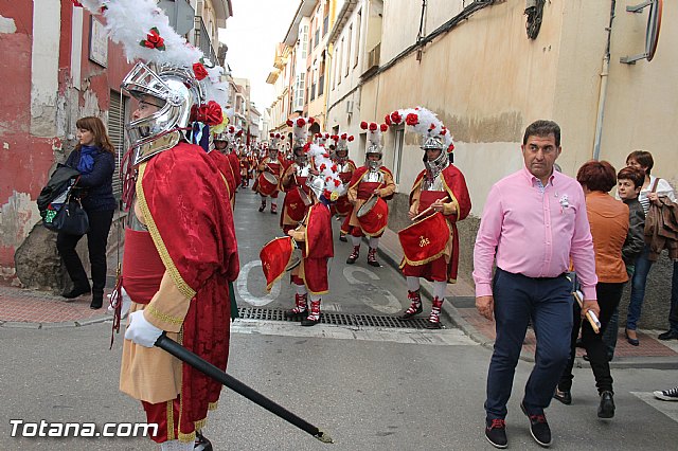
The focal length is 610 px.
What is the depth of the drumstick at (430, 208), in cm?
679.7
